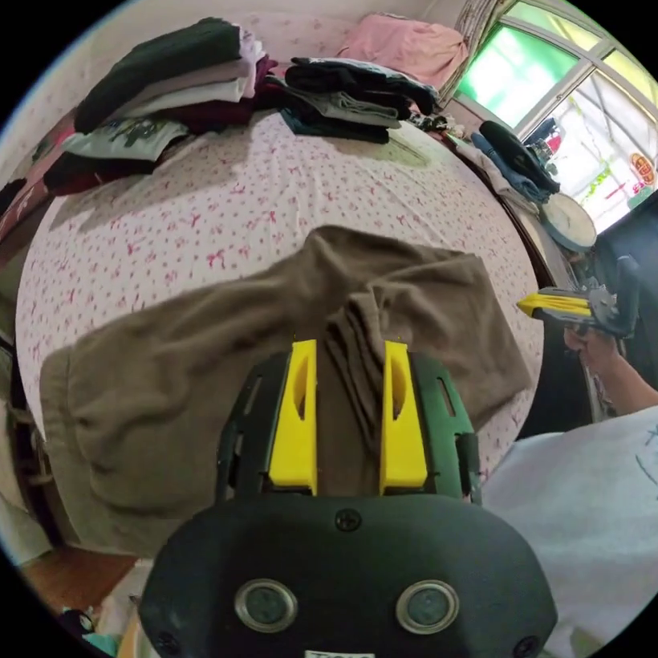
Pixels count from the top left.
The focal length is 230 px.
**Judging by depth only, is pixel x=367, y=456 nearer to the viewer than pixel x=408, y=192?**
yes

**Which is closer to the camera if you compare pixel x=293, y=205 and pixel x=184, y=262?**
pixel x=184, y=262

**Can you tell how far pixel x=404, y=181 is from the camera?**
about 0.418 m

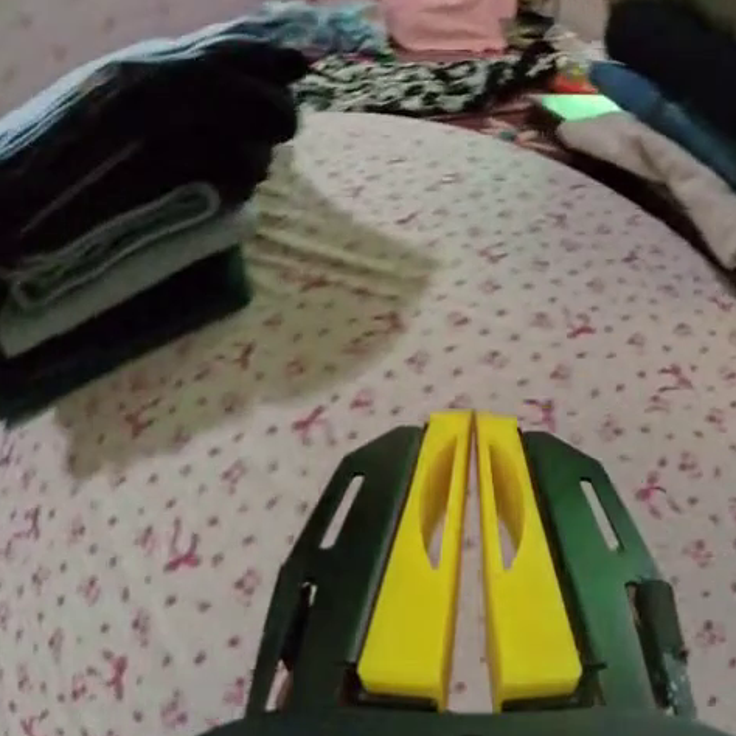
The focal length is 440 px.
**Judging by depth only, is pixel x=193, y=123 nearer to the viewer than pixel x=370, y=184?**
yes

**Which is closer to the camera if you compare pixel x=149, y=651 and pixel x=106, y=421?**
pixel x=149, y=651

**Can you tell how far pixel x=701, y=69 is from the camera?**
about 0.277 m

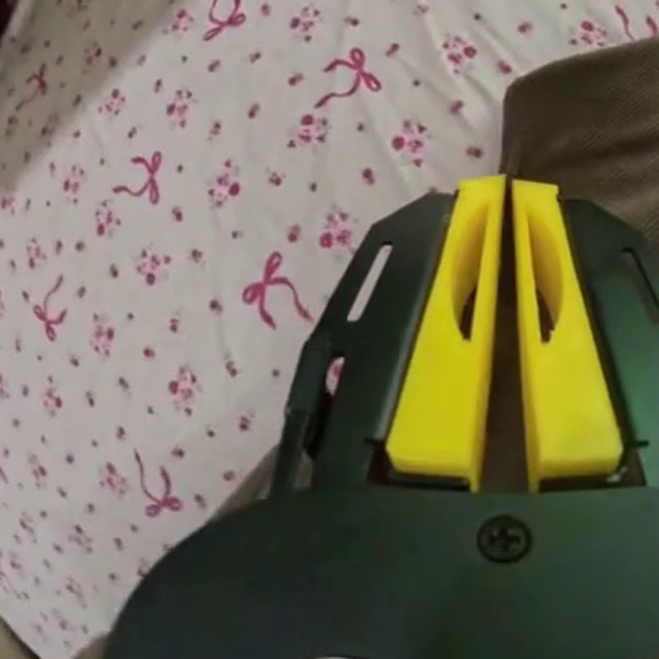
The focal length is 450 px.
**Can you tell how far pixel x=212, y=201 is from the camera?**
about 0.198 m

